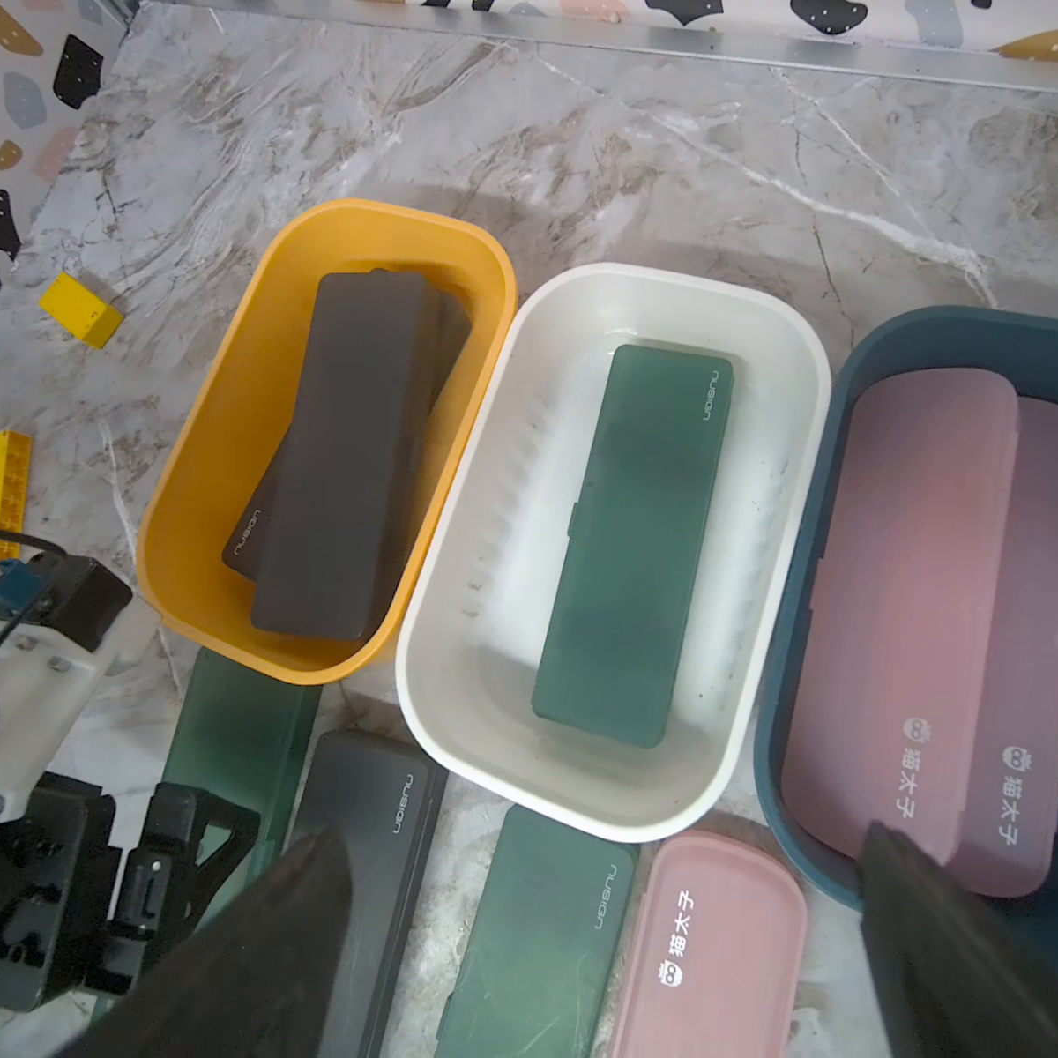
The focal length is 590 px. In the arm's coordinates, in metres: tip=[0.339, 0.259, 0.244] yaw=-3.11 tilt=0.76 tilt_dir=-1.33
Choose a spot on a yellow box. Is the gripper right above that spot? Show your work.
Yellow box: at (345, 236)
Spot straight below the gripper: (688, 763)
Error right in the image ≈ -0.199 m
Error up in the image ≈ 0.281 m
Image right, in the arm's axes = (cos(yaw), sin(yaw)) = (cos(-3.11), sin(-3.11)) = (-1.000, -0.032)
Image up, in the arm's axes = (-sin(yaw), cos(yaw)) = (0.032, -1.000)
Move = error right × image right + error up × image up = -0.199 × (-1.000, -0.032) + 0.281 × (0.032, -1.000) = (0.208, -0.275) m
New position = tip + move = (0.339, 0.259) + (0.208, -0.275) = (0.547, -0.016) m
Length of the move = √(0.208² + (-0.275)²) = 0.345 m
Lined up (within 0.02 m)? 0.345 ≥ 0.02, so no
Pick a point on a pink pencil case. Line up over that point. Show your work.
Pink pencil case: at (720, 923)
Spot straight below the gripper: (688, 763)
Error right in the image ≈ 0.012 m
Error up in the image ≈ -0.066 m
Image right, in the arm's axes = (cos(yaw), sin(yaw)) = (cos(-3.11), sin(-3.11)) = (-1.000, -0.032)
Image up, in the arm's axes = (-sin(yaw), cos(yaw)) = (0.032, -1.000)
Move = error right × image right + error up × image up = 0.012 × (-1.000, -0.032) + (-0.066) × (0.032, -1.000) = (-0.014, 0.066) m
New position = tip + move = (0.339, 0.259) + (-0.014, 0.066) = (0.325, 0.325) m
Length of the move = √((-0.014)² + 0.066²) = 0.067 m
Lined up already (within 0.02 m)? 0.067 ≥ 0.02, so no
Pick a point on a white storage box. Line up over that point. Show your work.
White storage box: at (609, 787)
Spot straight below the gripper: (688, 763)
Error right in the image ≈ -0.036 m
Error up in the image ≈ -0.011 m
Image right, in the arm's axes = (cos(yaw), sin(yaw)) = (cos(-3.11), sin(-3.11)) = (-1.000, -0.032)
Image up, in the arm's axes = (-sin(yaw), cos(yaw)) = (0.032, -1.000)
Move = error right × image right + error up × image up = -0.036 × (-1.000, -0.032) + (-0.011) × (0.032, -1.000) = (0.036, 0.012) m
New position = tip + move = (0.339, 0.259) + (0.036, 0.012) = (0.375, 0.271) m
Length of the move = √(0.036² + 0.012²) = 0.038 m
Lined up already (within 0.02 m)? 0.038 ≥ 0.02, so no
